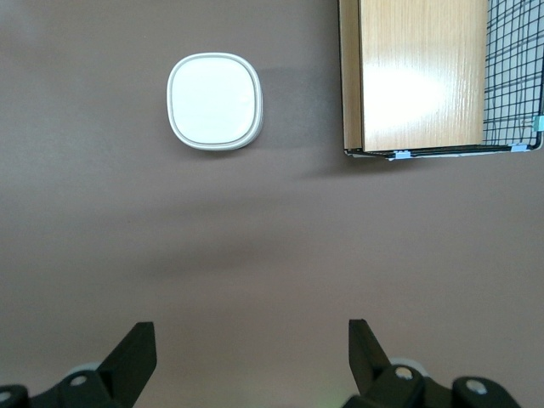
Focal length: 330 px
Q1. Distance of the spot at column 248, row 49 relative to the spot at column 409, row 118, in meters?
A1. 0.303 meters

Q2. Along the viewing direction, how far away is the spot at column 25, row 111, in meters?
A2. 0.592 meters

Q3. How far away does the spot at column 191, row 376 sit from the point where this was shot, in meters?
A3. 0.667 meters

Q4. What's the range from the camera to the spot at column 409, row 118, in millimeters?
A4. 426 millimeters

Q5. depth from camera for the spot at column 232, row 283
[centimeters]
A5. 63.4 centimeters

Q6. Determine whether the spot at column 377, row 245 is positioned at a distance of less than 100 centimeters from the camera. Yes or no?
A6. Yes

